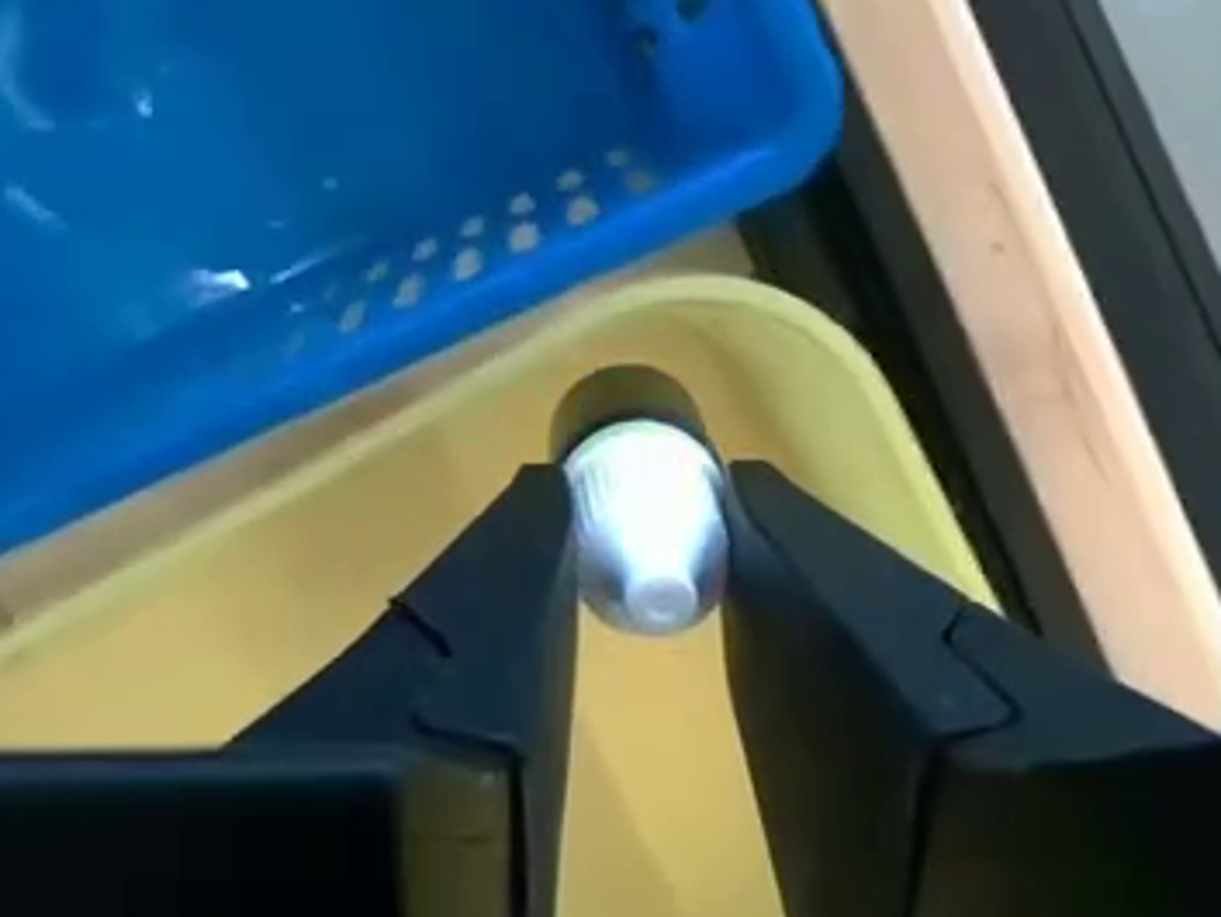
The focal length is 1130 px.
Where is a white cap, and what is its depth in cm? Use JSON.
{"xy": [648, 531], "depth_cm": 10.0}
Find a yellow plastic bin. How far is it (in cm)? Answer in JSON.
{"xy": [157, 655], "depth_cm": 17.2}
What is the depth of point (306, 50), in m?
0.16
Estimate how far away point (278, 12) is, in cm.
15.7
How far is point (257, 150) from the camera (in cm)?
15.9
